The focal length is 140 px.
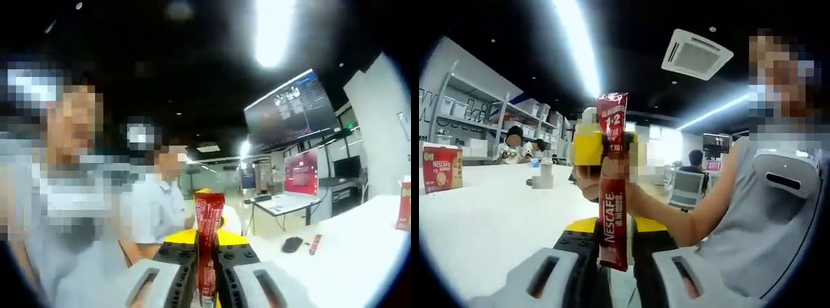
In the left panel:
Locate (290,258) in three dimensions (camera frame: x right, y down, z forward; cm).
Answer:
(25.9, 29.0, 28.6)

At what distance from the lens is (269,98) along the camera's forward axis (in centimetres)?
69.6

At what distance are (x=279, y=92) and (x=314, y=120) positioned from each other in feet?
0.92

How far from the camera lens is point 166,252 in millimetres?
69

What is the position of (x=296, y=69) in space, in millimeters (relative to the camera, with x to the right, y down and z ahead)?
(1522, -1633, 1494)

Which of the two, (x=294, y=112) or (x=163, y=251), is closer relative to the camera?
(x=163, y=251)

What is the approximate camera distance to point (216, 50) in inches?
55.87

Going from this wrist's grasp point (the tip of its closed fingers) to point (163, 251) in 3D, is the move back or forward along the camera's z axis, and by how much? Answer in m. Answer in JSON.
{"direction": "back", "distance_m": 0.058}

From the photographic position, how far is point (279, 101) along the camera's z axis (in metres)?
0.64

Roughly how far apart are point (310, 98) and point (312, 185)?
0.43 meters

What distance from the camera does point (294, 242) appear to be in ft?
1.13

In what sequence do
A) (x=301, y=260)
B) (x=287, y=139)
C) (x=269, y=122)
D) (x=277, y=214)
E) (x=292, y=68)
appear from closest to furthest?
(x=301, y=260) < (x=277, y=214) < (x=287, y=139) < (x=269, y=122) < (x=292, y=68)

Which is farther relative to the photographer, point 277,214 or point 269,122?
point 269,122

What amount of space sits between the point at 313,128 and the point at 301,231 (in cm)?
48.6

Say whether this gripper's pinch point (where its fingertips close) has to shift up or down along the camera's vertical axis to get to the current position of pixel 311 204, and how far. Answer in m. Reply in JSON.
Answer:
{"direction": "down", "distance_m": 0.119}

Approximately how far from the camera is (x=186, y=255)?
2.69 inches

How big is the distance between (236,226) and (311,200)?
52.8 centimetres

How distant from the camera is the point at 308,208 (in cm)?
61.0

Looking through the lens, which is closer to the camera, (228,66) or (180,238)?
(180,238)

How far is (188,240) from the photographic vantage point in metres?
0.09

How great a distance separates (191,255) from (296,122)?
74.2cm

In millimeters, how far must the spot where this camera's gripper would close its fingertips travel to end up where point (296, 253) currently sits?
405

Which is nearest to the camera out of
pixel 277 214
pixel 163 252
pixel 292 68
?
pixel 163 252

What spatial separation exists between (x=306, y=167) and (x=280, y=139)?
0.21 m

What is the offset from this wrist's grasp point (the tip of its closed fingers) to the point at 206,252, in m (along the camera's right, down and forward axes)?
(-0.011, 0.010, -0.039)

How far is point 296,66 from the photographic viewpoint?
143.6 cm

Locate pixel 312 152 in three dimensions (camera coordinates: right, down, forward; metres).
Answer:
(0.523, -0.064, 0.514)
